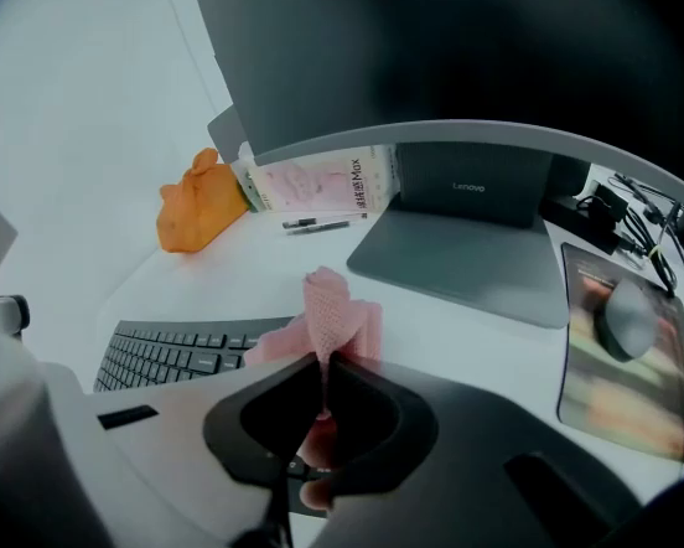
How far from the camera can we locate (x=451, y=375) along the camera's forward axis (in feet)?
0.376

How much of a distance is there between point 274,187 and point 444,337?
349 millimetres

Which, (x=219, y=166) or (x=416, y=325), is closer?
(x=416, y=325)

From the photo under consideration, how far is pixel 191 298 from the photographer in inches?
9.25

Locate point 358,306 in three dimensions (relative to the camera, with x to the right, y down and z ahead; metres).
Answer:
(0.010, 0.019, 0.107)

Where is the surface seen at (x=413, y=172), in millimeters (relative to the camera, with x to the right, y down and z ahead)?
(89, -122, 206)

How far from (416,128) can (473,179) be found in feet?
0.341

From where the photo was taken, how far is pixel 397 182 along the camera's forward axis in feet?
0.852

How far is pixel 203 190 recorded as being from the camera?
0.333 meters

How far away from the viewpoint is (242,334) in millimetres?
141

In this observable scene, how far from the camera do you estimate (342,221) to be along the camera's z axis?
27.8cm

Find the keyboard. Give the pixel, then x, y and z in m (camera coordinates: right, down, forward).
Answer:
[179,352], at (-0.156, 0.080, 0.138)

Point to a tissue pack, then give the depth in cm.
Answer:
[311, 186], 28.7 cm

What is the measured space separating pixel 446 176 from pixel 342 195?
0.151m

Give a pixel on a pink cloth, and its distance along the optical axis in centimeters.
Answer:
(335, 310), 10.5 centimeters

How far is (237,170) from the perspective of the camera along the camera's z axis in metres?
0.337

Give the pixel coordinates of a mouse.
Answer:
(626,318)

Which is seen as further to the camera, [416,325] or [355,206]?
[355,206]

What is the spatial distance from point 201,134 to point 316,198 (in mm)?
708

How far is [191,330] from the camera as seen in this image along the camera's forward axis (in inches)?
5.98

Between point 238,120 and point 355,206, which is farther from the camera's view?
point 238,120
